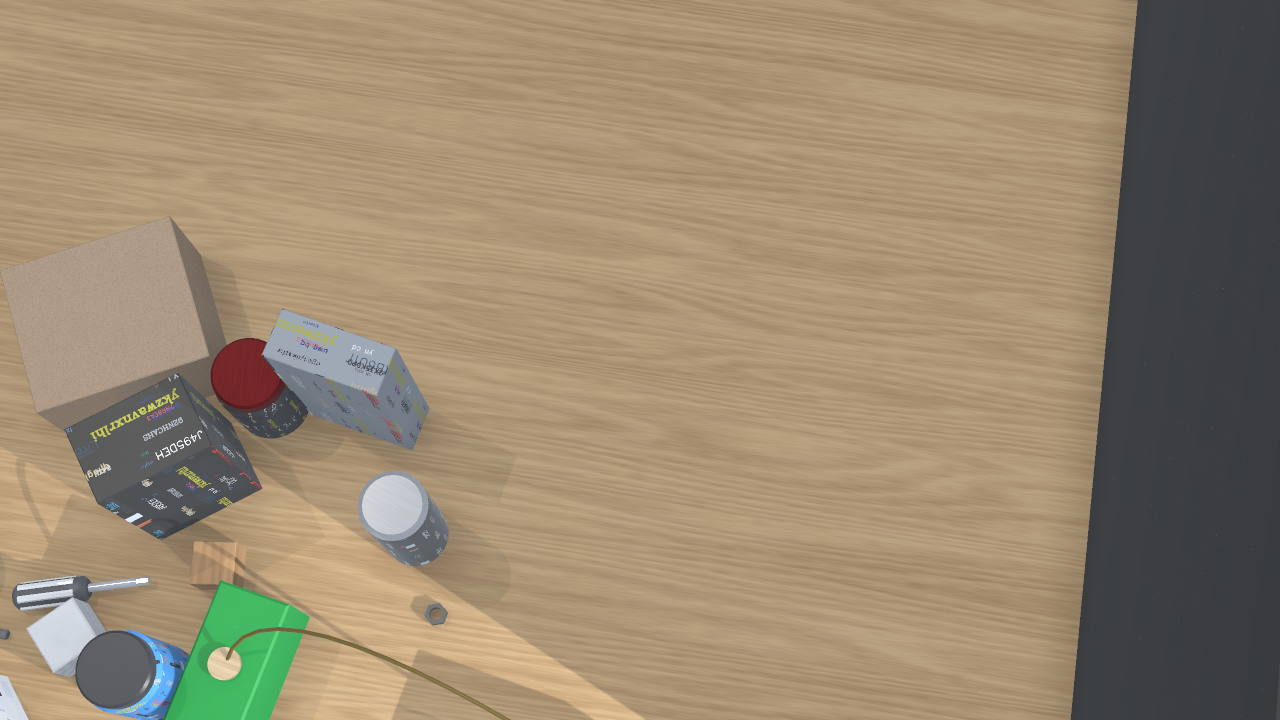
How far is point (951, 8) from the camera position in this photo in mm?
1526

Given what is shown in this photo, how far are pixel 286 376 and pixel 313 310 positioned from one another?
16.7 centimetres

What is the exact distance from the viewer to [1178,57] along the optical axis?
52.58 inches

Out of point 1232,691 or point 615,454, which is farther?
point 615,454

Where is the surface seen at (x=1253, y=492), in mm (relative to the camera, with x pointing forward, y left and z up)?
(986, -352, -76)

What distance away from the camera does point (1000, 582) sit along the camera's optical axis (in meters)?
1.390

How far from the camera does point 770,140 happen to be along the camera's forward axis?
1.495 meters

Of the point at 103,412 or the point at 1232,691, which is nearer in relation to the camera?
the point at 1232,691

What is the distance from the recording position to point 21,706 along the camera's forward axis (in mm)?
1372

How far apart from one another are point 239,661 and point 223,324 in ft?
1.010

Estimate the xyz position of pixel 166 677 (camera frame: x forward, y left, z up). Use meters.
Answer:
(1.283, 0.354, -0.237)

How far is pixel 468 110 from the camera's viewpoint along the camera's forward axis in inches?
59.29

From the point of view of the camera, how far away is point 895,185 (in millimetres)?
1482

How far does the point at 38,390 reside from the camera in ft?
4.402

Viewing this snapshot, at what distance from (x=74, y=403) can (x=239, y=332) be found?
161 mm

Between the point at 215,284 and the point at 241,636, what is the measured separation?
1.098ft
